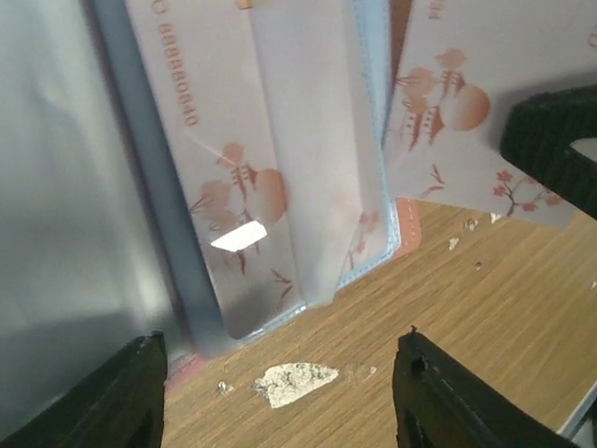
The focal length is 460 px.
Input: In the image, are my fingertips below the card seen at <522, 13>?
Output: yes
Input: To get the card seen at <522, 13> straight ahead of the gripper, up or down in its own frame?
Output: up
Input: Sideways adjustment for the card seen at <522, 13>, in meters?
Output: right by 0.056 meters
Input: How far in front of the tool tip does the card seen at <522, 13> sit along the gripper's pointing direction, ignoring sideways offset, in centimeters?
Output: 4.3 centimeters
